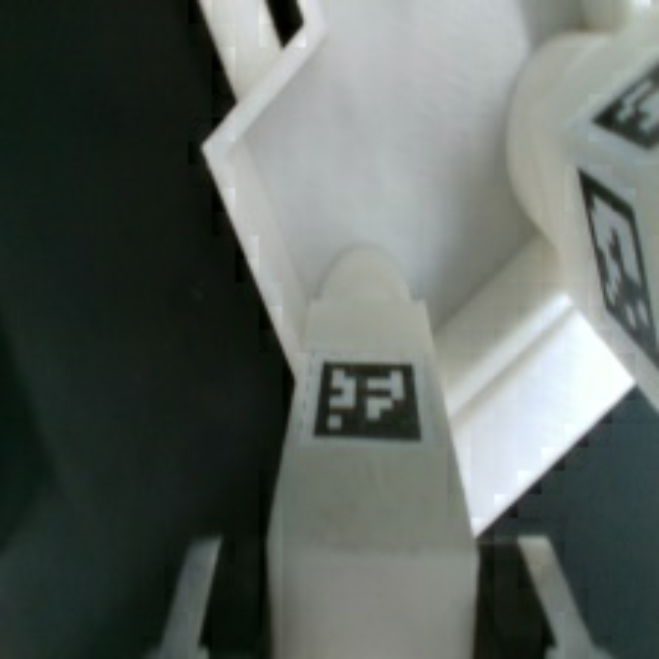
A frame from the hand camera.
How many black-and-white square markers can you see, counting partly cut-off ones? Three markers are visible.
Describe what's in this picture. A blurry close-up of white parts with black-and-white square markers on them, next to an angular white tray-like piece on a dark surface.
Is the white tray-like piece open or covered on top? It's open on top.
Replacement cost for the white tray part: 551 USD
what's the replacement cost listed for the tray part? 551 USD
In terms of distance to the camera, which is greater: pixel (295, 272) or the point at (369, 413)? Pixel (295, 272)
